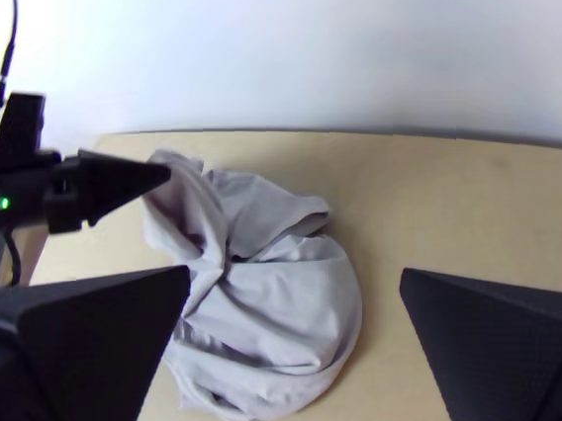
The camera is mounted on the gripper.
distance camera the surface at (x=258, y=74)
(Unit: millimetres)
about 505 mm
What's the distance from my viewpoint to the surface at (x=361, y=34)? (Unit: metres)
about 0.387 m
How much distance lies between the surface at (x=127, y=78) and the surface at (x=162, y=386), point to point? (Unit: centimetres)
about 54.6 cm
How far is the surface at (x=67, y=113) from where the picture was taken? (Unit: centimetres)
about 75.1 cm
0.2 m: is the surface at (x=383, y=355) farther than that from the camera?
yep
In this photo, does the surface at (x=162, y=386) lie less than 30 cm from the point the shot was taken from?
nope
